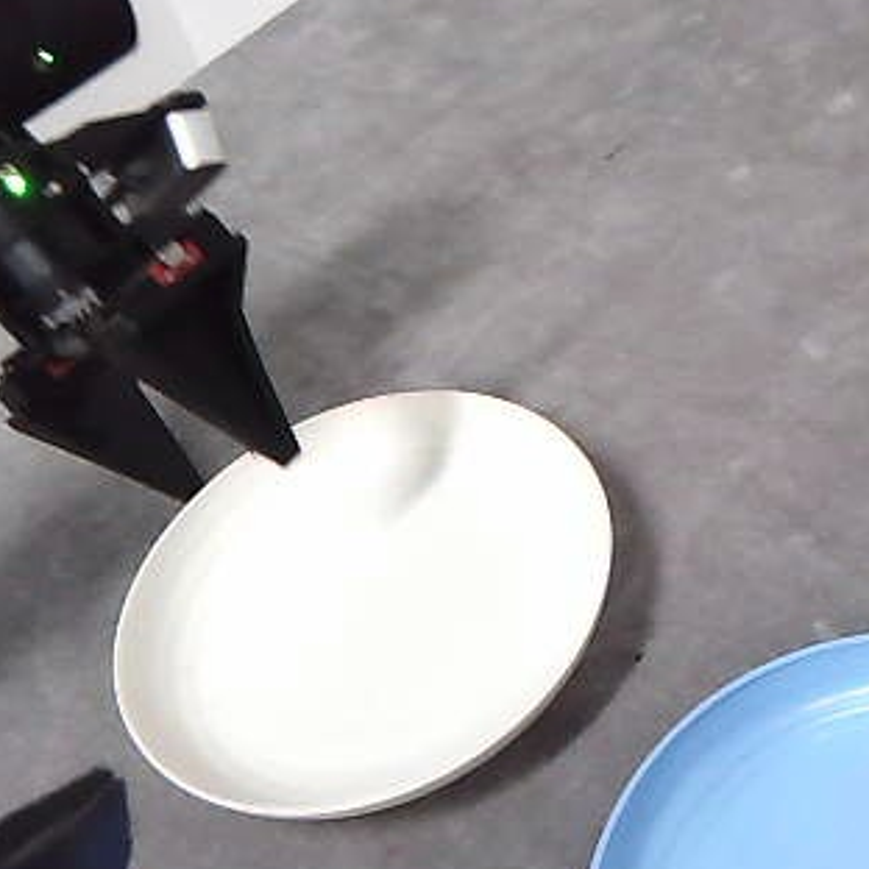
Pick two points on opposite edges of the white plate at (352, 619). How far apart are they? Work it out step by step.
Actual size ≈ 19.3 cm
Edges: (135, 737), (596, 477)
Apparent size = √((596 − 135)² + (737 − 477)²) = 529 px
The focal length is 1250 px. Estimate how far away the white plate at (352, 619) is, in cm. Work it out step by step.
Depth = focal length × actual size / apparent size = 1250 × 19.3 / 529 = 45.6 cm
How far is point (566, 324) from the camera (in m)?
0.583
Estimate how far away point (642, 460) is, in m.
0.518
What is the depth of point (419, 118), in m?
0.726
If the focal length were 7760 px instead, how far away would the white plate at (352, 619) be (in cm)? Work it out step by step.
Depth = focal length × actual size / apparent size = 7760 × 19.3 / 529 = 283.1 cm
